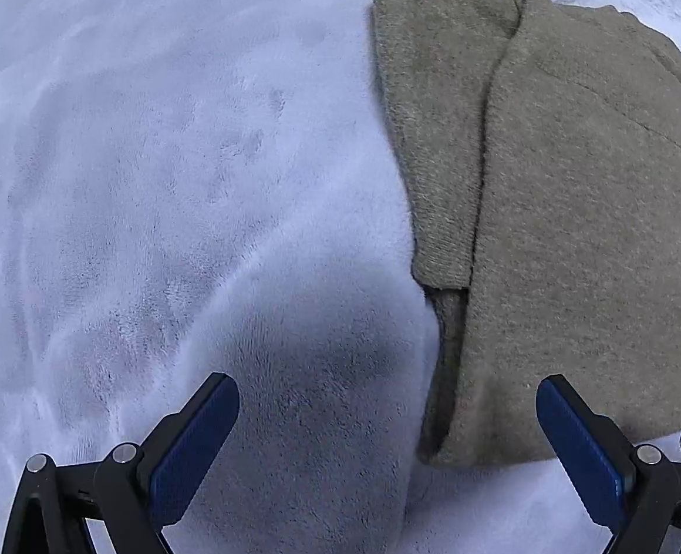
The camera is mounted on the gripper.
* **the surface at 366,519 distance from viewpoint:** 0.146 m
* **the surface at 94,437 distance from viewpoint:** 0.140 m
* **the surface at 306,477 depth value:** 0.144 m
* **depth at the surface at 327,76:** 0.155 m
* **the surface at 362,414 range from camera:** 0.147 m
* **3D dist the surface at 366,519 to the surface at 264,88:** 0.210 m
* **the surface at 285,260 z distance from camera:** 0.148 m
